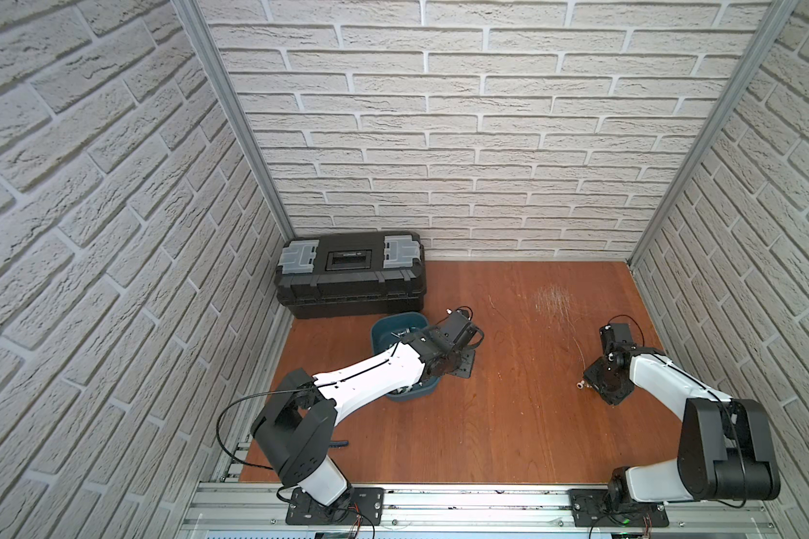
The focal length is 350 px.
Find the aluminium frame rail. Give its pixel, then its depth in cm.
(411, 507), 76.9 cm
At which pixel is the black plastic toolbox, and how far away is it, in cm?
(345, 274), 94.8 cm
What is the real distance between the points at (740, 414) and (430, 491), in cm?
60.7
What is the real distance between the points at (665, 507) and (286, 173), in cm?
126.4
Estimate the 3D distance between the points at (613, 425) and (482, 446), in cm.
33.6
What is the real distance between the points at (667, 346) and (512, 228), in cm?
60.6
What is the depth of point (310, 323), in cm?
106.4
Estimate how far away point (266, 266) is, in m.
1.05
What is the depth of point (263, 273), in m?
1.03
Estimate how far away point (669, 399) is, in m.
0.55
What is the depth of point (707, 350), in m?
0.91
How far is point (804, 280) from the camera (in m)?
0.66
